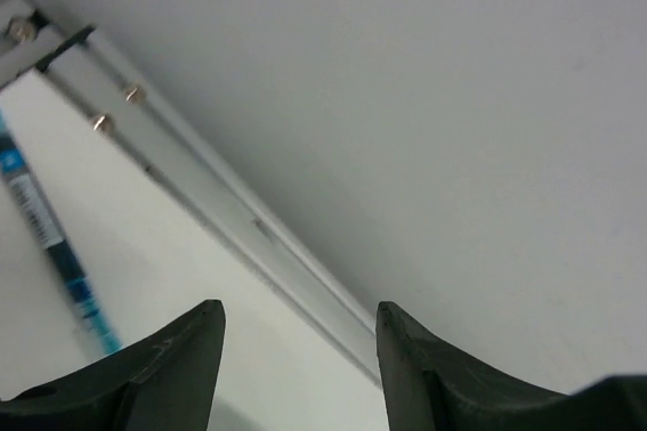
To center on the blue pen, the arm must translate left.
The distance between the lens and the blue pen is 18.3 cm.
